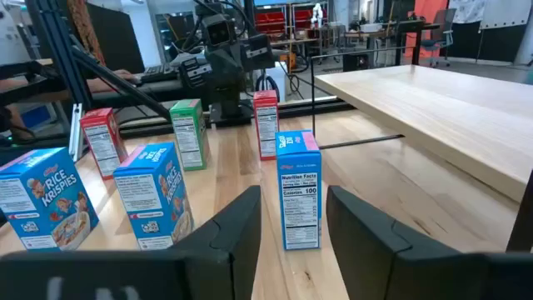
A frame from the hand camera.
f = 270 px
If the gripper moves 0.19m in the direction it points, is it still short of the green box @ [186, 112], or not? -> yes
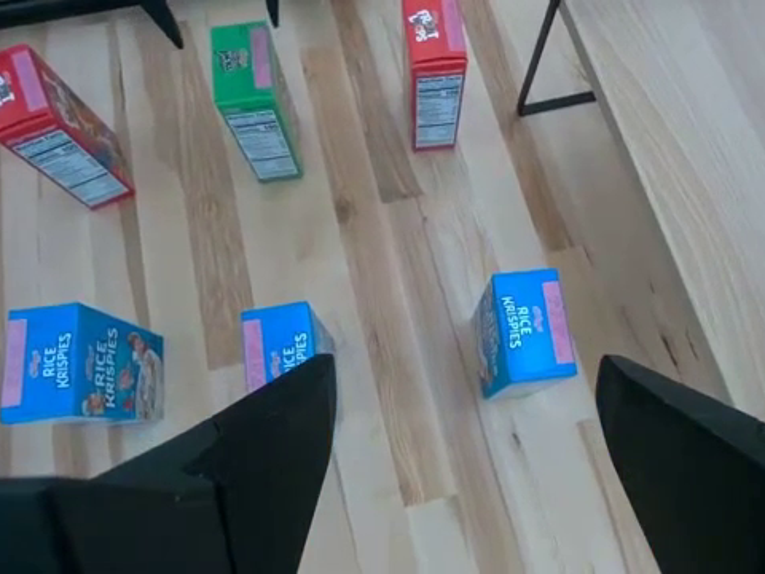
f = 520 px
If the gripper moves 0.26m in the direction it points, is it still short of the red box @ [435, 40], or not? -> yes
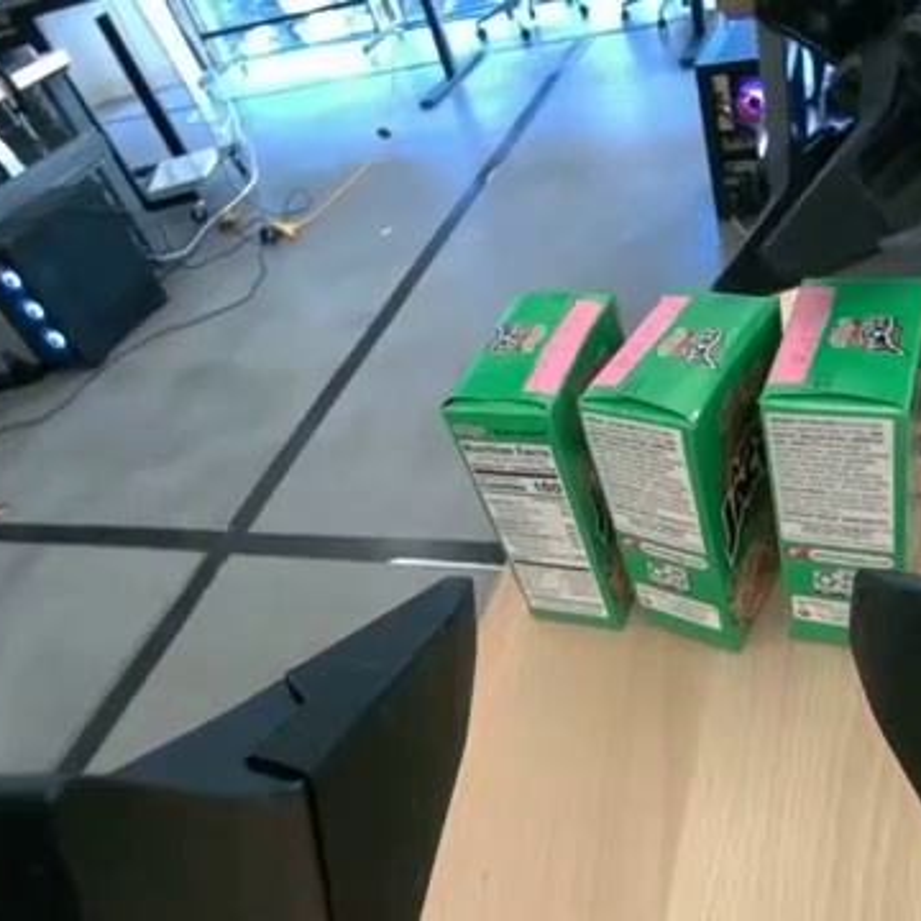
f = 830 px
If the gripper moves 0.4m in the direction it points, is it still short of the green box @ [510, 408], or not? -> no
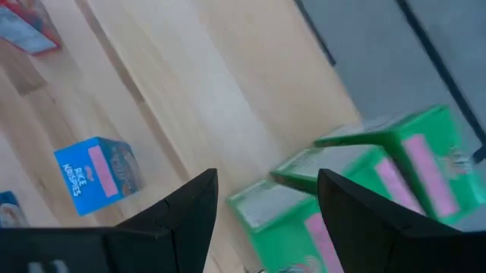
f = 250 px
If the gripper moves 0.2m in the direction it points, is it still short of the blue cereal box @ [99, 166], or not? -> no
